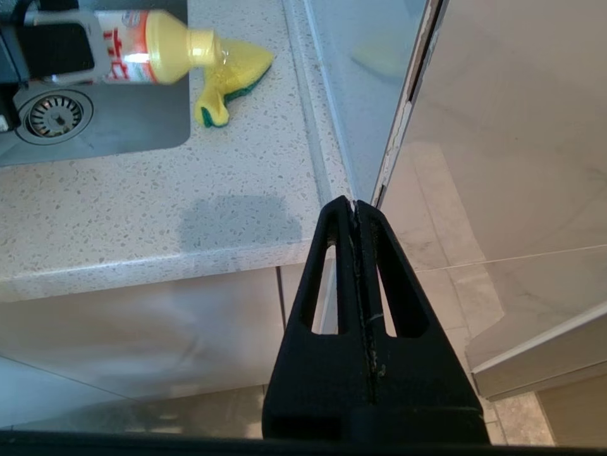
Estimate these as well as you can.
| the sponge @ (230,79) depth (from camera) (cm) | 35.3 |
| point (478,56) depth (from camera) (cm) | 15.1 |
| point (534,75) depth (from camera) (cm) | 16.0 |
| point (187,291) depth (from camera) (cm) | 36.8 |
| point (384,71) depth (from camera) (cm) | 18.3 |
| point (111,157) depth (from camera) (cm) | 33.3 |
